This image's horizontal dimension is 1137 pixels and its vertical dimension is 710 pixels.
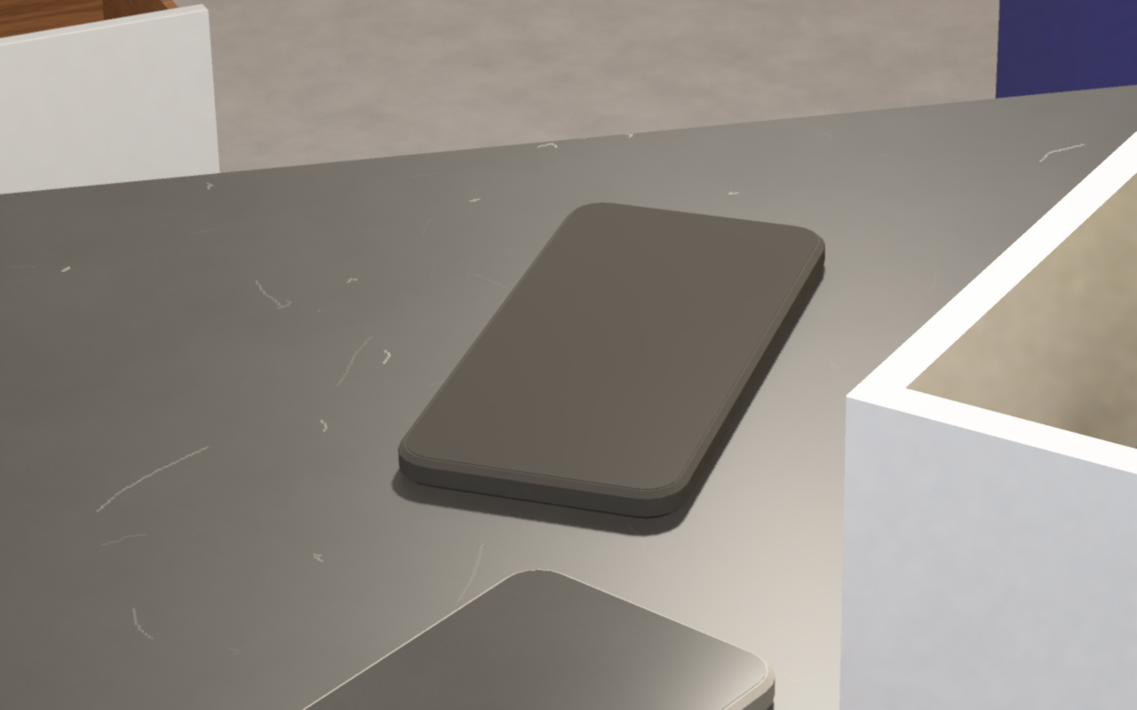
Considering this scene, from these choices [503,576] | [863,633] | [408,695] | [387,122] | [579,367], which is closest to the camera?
[863,633]

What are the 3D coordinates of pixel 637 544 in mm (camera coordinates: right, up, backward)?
(17, -47, -877)

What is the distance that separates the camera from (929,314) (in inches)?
38.63

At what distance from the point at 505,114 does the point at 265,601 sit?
88.89 inches

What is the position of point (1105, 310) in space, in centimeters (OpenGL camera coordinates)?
(10.0, 0.8, -66.7)

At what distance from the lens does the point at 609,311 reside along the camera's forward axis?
0.969 meters

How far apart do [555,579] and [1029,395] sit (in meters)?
0.227

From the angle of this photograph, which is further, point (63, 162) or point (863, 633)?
point (63, 162)

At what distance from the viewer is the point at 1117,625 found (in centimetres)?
58.0

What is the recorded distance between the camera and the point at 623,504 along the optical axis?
885 millimetres

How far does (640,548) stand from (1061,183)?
0.787ft

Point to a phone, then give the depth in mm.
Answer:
[616, 361], 943 mm

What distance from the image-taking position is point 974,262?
1.009m

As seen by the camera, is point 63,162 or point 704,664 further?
point 63,162

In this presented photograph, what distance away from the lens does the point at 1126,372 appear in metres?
0.685

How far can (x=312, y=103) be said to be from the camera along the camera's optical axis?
123.06 inches

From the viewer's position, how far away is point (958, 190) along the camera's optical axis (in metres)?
1.050

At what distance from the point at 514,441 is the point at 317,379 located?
74mm
